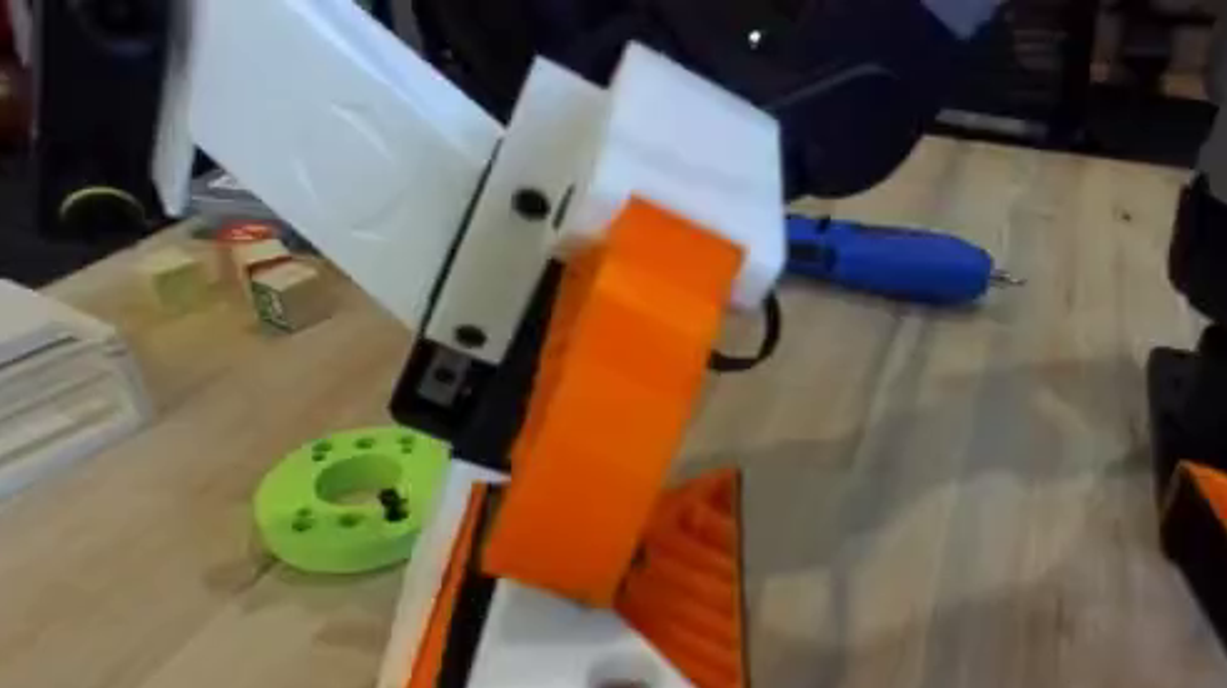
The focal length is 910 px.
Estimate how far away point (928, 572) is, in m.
0.411
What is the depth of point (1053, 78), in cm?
169.4
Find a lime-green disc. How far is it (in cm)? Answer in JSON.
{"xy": [342, 497], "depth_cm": 43.1}
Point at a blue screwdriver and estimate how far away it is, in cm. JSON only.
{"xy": [914, 265], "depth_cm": 59.3}
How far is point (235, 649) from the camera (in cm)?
36.0
